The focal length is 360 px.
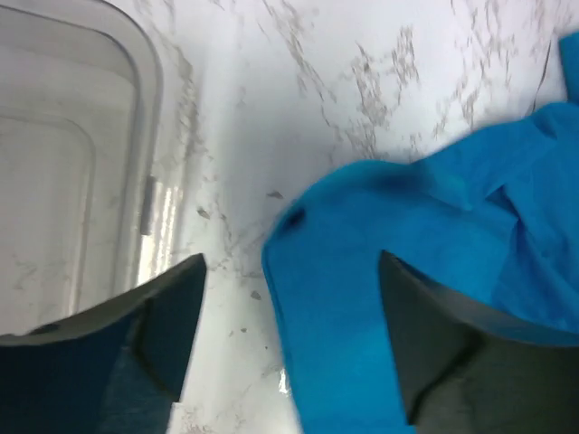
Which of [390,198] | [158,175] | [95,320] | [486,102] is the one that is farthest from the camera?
[486,102]

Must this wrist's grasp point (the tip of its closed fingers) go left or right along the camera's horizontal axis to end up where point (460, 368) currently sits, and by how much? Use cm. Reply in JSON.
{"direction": "right", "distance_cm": 3.8}

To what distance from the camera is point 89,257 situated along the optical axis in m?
0.284

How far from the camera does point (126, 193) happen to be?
284 millimetres

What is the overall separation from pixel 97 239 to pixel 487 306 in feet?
0.934

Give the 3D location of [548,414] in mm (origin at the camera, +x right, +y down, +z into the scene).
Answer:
(40, 30, 55)

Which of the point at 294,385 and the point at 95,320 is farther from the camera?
the point at 294,385

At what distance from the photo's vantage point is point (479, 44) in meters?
0.333

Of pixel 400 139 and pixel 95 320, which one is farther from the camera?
pixel 400 139

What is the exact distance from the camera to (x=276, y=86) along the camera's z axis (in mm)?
299

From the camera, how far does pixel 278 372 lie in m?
0.330

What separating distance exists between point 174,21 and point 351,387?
1.141 ft

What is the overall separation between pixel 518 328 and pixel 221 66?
282mm

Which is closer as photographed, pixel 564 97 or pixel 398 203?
pixel 398 203

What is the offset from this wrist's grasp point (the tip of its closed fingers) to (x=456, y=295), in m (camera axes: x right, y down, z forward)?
(0.047, 0.003, -0.051)

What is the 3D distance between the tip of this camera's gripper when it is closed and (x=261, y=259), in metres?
0.168

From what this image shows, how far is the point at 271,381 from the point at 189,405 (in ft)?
0.250

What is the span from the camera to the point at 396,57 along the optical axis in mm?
318

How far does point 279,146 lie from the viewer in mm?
306

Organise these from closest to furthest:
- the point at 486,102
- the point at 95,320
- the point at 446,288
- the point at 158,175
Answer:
the point at 95,320 → the point at 446,288 → the point at 158,175 → the point at 486,102

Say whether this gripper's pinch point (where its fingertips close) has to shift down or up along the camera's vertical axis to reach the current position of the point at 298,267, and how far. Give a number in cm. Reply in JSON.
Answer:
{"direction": "down", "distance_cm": 2.3}

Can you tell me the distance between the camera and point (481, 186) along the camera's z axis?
0.331m

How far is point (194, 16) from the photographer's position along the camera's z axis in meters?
0.280

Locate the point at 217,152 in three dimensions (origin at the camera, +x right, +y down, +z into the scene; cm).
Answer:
(-6.4, -5.5, 29.6)

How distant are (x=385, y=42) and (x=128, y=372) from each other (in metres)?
0.326

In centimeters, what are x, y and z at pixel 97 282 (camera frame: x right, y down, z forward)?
(-16.1, 5.2, 28.7)

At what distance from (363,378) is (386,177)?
0.184 m
